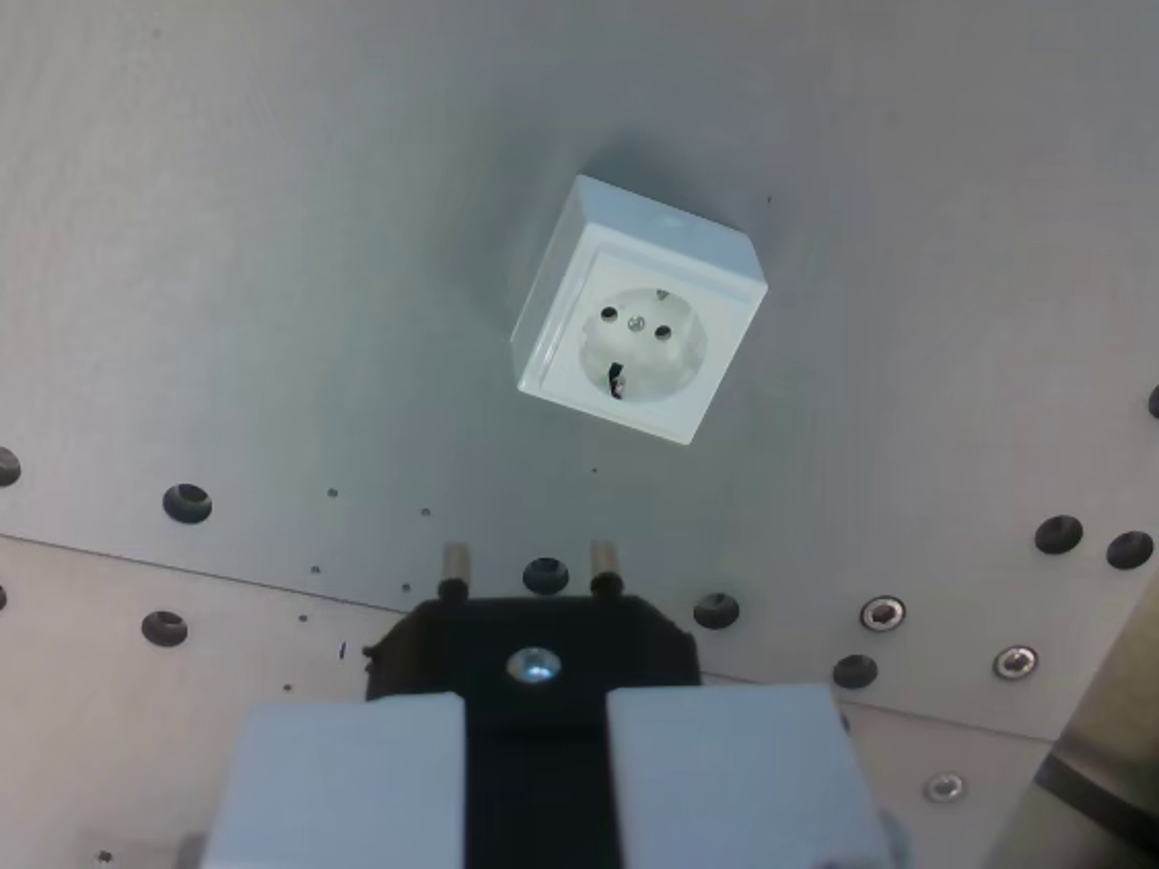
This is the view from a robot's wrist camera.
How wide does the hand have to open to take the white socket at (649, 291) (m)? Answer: roughly 0.069 m
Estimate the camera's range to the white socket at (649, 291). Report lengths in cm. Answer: roughly 39.1 cm
